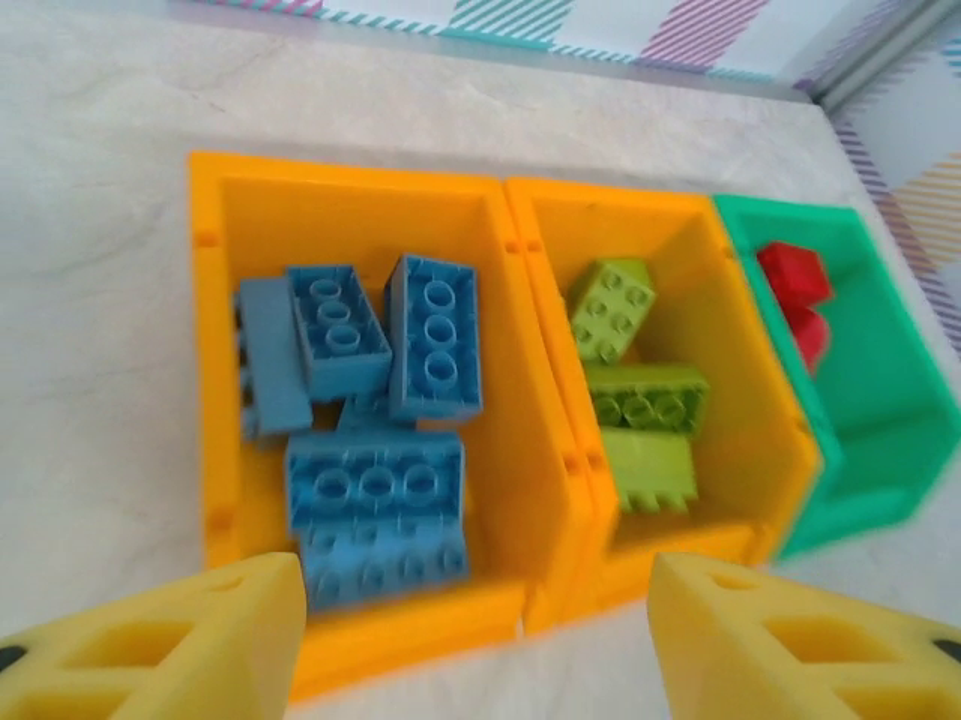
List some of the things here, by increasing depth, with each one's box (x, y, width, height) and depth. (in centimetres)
1. blue toy brick: [285, 429, 179, 107], 21.5 cm
2. blue toy brick: [299, 519, 169, 93], 21.9 cm
3. orange plastic bin: [191, 154, 405, 544], 21.9 cm
4. blue toy brick: [237, 278, 75, 162], 21.9 cm
5. blue toy brick: [287, 266, 105, 136], 22.3 cm
6. blue toy brick: [389, 255, 93, 165], 23.1 cm
7. blue toy brick: [336, 394, 78, 38], 23.6 cm
8. green toy brick: [601, 428, 96, 85], 27.0 cm
9. orange plastic bin: [506, 178, 314, 440], 27.0 cm
10. green toy brick: [586, 364, 123, 71], 28.3 cm
11. green toy brick: [569, 260, 87, 104], 29.9 cm
12. red toy brick: [782, 308, 48, 66], 31.7 cm
13. red toy brick: [757, 242, 76, 66], 33.1 cm
14. green plastic bin: [715, 196, 246, 362], 33.5 cm

